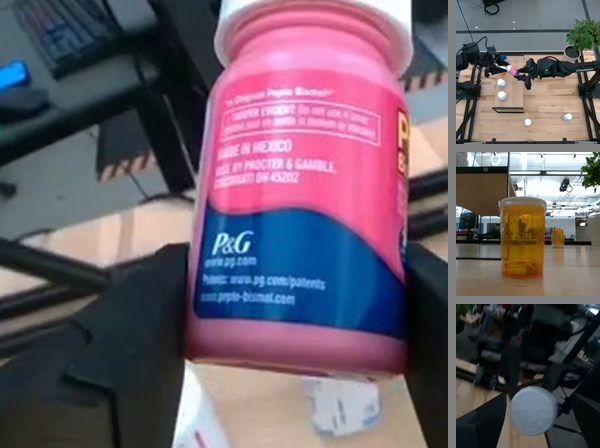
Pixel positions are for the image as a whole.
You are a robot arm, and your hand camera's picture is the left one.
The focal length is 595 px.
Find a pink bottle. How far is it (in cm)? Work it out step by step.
Pixel: (302, 180)
Edges: (203, 147), (406, 151)
Apparent size = sqrt((406 - 203)^2 + (151 - 147)^2) = 203 px
Actual size ≈ 3.4 cm
Distance = focal length * actual size / apparent size = 595 * 3.4 / 203 = 10.0 cm
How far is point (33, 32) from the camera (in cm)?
108.5
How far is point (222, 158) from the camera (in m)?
0.098
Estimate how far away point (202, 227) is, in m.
0.097
